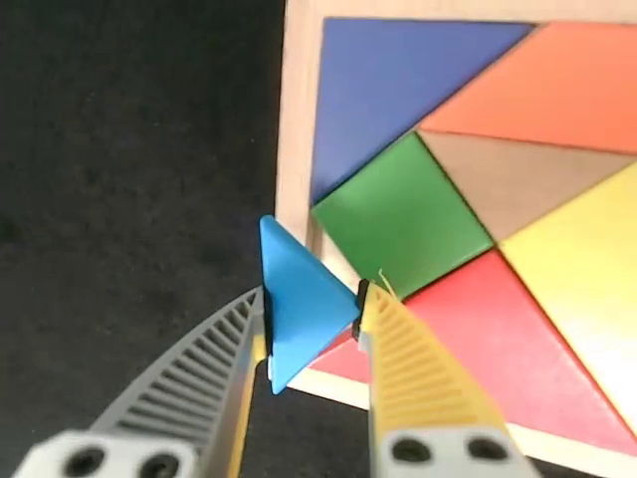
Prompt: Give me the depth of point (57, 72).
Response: 177 mm

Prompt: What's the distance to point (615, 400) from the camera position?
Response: 125 mm

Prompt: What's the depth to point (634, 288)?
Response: 116 mm

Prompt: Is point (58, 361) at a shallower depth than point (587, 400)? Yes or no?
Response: No

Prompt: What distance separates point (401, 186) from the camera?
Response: 128 mm

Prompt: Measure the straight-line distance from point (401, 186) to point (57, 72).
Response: 145 mm

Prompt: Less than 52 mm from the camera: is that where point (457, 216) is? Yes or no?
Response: No

